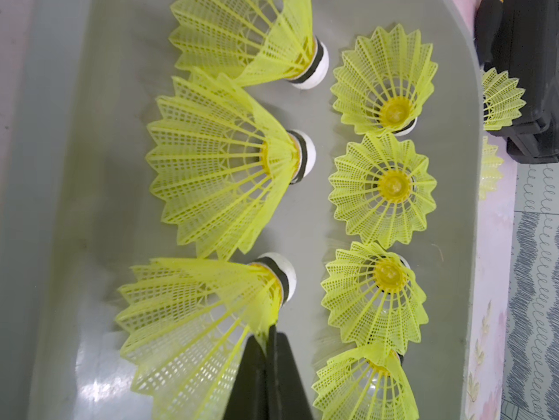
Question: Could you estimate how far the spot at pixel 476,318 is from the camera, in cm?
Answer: Approximately 44.3 centimetres.

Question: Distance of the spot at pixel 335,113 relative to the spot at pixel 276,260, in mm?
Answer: Estimated: 101 millimetres.

